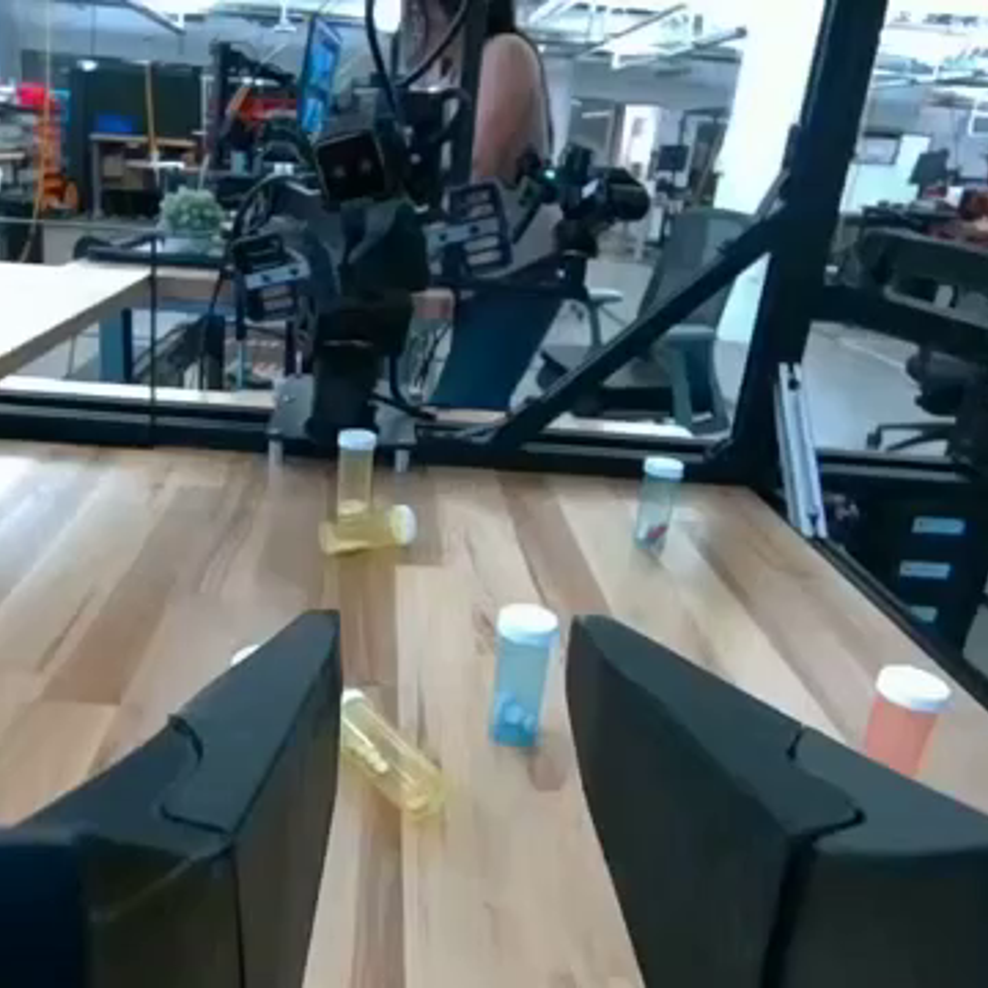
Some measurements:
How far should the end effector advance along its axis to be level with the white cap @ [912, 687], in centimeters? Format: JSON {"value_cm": 22.1}
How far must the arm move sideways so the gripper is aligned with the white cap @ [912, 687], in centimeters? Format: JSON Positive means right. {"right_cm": 20.5}
